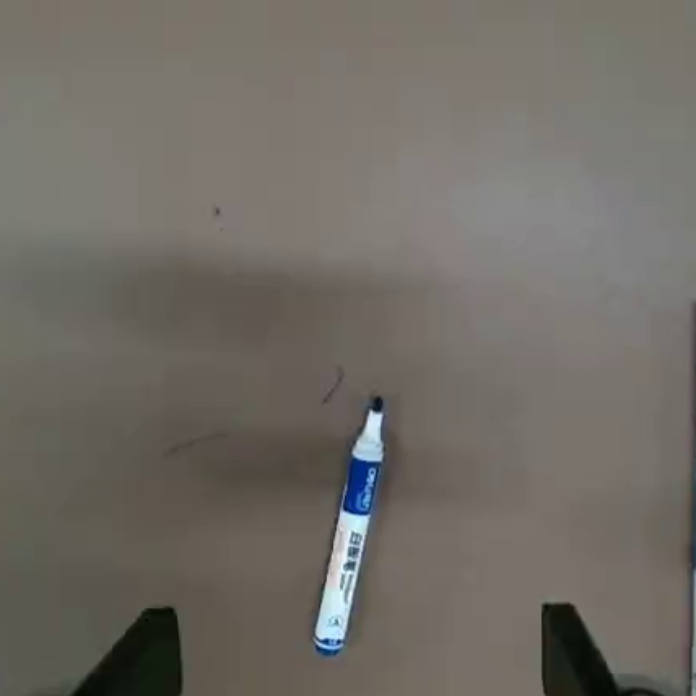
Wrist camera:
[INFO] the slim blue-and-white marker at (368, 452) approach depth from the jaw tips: 5.8 inches
